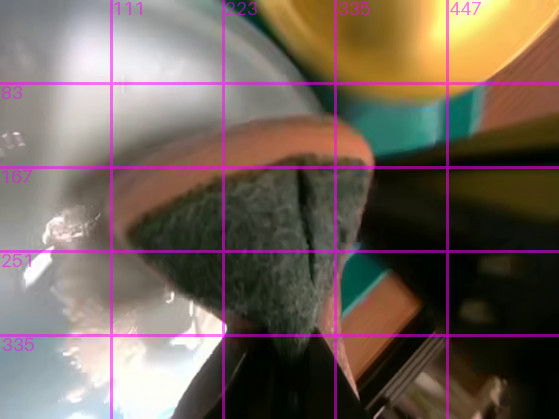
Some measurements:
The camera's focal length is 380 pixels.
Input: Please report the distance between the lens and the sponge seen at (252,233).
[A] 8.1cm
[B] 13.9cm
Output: A
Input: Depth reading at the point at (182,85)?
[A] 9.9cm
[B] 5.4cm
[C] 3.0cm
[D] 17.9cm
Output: A
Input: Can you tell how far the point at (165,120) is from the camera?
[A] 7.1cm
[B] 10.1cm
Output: B
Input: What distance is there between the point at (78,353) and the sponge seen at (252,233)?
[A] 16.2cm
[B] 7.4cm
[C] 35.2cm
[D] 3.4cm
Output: B
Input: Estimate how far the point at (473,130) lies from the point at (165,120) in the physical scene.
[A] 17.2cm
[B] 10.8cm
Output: A
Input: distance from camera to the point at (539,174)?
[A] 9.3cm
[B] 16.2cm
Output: A
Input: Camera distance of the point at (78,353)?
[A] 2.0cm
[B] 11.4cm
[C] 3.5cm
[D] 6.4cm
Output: B
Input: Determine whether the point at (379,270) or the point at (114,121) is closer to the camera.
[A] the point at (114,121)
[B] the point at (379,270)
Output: A
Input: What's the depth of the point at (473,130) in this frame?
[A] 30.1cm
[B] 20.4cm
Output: B
